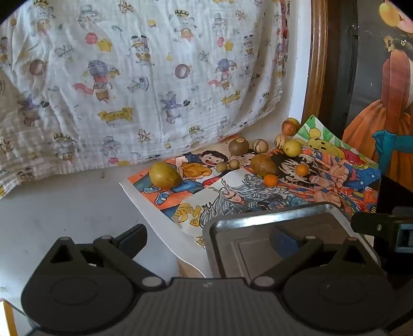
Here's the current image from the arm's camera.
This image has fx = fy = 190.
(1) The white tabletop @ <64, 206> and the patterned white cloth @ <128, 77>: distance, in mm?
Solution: ~331 millimetres.
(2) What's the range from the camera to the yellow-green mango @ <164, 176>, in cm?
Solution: ~39.0 centimetres.
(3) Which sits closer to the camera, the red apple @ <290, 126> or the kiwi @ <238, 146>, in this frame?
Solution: The kiwi.
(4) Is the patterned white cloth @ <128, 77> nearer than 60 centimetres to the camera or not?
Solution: Yes.
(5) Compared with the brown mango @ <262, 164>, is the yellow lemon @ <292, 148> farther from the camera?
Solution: Yes.
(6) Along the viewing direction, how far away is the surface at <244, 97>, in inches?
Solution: ~20.8 inches.
